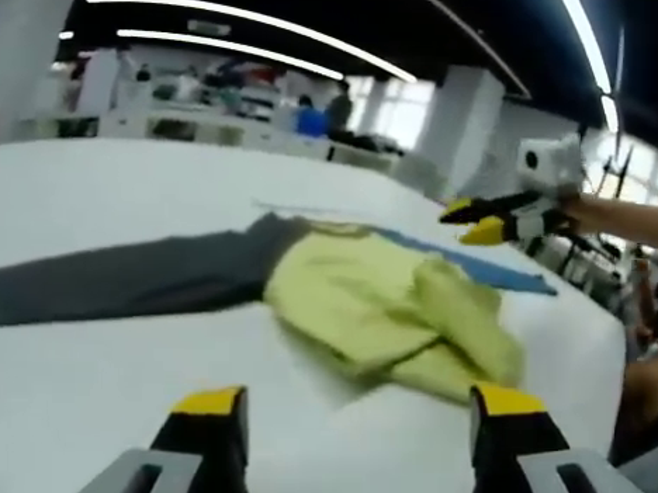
**Need the farther of the point at x=575, y=174 and the point at x=599, y=148 from the camera.**
the point at x=599, y=148

**camera to the point at x=265, y=51 distance pls**
5.14 m

**Is the point at x=468, y=167 farther from the camera than the point at x=383, y=214? (yes/no)**
yes

**nearer the camera? the point at x=456, y=166 or the point at x=450, y=478**
the point at x=450, y=478

